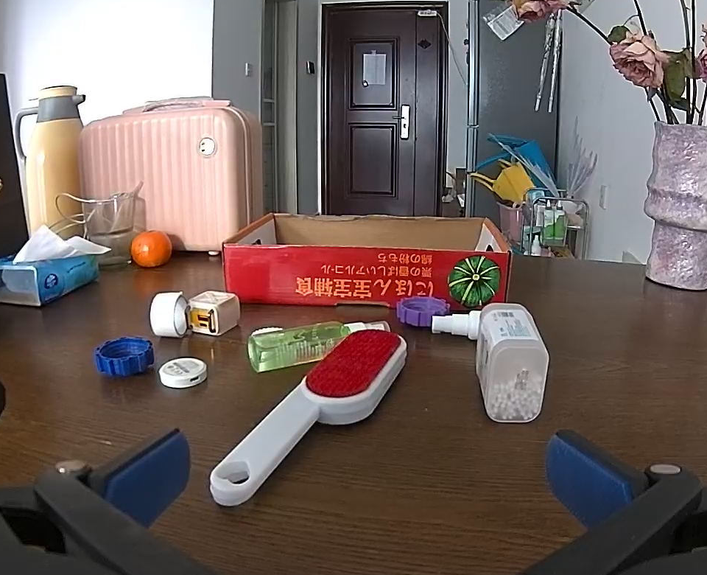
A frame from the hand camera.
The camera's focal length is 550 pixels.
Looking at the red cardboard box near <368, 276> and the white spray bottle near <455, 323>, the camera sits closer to the white spray bottle.
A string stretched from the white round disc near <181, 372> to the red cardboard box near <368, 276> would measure 25 centimeters.
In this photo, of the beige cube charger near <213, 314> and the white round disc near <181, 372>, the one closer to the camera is the white round disc.
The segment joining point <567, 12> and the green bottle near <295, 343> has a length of 290 centimeters.
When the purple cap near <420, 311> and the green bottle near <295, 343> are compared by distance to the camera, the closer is the green bottle.
